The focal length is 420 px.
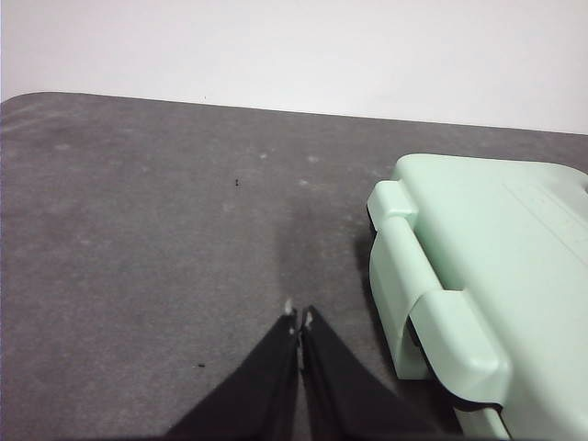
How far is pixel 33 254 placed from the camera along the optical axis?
33.1 centimetres

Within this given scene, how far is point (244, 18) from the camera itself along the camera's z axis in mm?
632

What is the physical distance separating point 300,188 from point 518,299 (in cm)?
30.0

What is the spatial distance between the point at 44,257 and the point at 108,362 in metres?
0.125

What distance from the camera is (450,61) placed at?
682 millimetres

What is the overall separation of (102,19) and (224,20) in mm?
180

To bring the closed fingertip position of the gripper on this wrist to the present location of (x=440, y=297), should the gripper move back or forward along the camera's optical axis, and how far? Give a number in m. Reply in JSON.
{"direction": "forward", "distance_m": 0.085}

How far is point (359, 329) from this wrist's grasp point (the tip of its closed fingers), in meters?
0.184

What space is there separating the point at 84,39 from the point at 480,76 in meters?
0.631

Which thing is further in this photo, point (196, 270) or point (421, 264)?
point (196, 270)

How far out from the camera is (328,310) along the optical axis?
30.9 centimetres

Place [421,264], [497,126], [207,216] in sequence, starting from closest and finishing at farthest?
[421,264], [207,216], [497,126]

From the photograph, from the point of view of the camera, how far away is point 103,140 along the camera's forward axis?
531mm

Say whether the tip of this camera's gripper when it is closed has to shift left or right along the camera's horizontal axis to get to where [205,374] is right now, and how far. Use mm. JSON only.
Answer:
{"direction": "left", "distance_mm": 59}

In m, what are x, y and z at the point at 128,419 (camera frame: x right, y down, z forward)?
(-0.093, 0.107, 0.226)

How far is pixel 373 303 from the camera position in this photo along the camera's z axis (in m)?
0.321

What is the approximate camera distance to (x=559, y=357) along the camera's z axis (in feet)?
0.559

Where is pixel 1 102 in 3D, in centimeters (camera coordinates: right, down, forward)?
(-44.1, -17.5, 61.5)

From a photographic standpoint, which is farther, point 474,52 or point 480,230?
point 474,52

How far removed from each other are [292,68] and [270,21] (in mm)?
76

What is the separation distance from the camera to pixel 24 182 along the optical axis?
0.422 meters

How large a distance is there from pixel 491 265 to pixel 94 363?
9.27 inches

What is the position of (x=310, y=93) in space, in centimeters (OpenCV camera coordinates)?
(1.5, -21.3, 69.8)

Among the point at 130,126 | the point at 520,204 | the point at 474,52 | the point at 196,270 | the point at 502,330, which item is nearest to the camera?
the point at 502,330

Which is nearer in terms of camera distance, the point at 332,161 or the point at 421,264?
the point at 421,264

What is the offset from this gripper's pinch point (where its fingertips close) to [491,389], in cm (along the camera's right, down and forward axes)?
(7.9, 4.1, 5.3)

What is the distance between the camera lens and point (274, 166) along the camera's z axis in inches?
20.13
